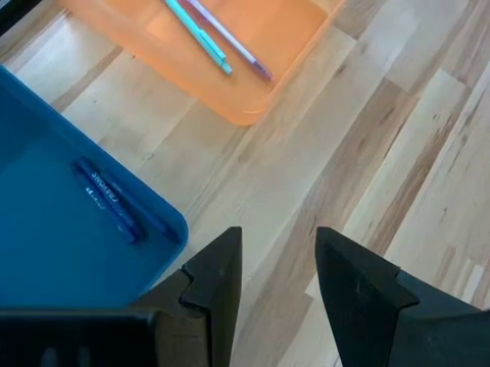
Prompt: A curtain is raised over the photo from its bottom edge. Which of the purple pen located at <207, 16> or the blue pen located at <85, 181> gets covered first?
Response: The blue pen.

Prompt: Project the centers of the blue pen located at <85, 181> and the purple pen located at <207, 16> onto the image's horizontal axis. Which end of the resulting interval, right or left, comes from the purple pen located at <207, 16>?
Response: Right.

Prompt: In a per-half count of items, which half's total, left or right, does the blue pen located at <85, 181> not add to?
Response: Right.

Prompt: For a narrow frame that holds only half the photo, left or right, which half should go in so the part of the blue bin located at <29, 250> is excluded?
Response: Right.

